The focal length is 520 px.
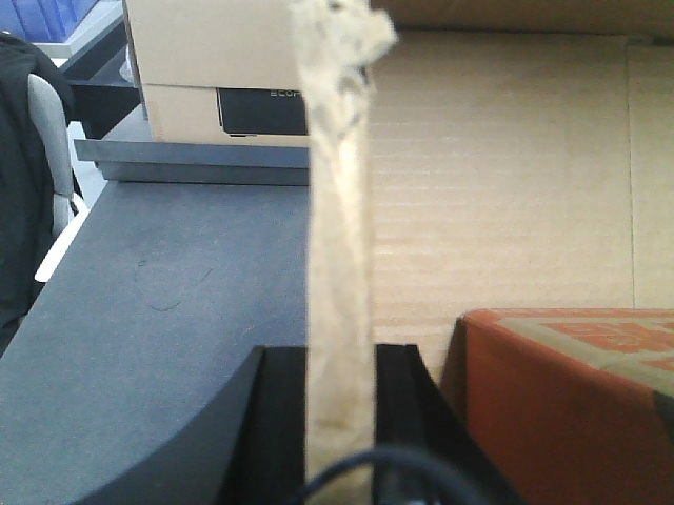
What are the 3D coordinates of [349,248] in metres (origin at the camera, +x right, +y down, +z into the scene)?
(0.003, 0.003, 0.073)

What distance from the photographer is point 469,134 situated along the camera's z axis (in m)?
0.261

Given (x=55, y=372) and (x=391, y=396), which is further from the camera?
(x=55, y=372)

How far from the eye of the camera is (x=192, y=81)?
0.787 meters

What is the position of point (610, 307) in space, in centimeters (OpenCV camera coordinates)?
(14.2, 3.9, 26.1)

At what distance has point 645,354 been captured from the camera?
16.3cm

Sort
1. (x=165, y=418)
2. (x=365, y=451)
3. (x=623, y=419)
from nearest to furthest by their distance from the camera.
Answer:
(x=365, y=451) → (x=623, y=419) → (x=165, y=418)

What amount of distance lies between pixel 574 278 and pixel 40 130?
964 millimetres

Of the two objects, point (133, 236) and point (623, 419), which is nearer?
point (623, 419)

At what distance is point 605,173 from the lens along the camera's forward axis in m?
0.270

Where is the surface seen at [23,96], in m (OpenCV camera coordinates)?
(-0.532, -0.235, 0.925)

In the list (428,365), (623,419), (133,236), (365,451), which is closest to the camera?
(365,451)

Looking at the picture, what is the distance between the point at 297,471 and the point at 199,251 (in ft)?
2.301

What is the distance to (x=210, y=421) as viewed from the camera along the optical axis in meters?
0.080

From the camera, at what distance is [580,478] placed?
0.528 feet

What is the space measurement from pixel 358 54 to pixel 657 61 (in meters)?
0.274

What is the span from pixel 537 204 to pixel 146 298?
0.548 meters

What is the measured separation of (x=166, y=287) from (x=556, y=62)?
1.851ft

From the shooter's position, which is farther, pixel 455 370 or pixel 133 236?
pixel 133 236

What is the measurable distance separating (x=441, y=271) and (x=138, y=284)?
54.5 cm

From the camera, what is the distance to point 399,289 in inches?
9.99

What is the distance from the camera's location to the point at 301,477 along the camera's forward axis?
0.244 ft

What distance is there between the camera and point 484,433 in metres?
0.224
